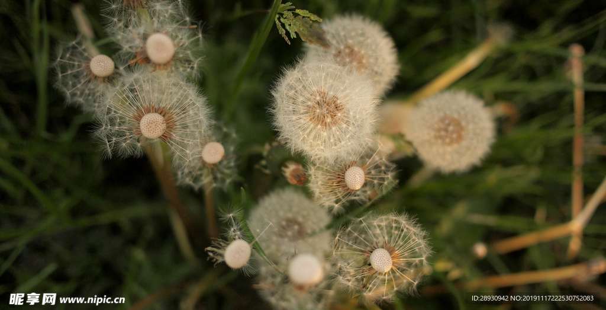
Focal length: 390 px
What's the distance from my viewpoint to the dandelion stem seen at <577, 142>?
It's roughly 17.9 cm from the lens.
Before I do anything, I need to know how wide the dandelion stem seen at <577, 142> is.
Approximately 0.4 cm.
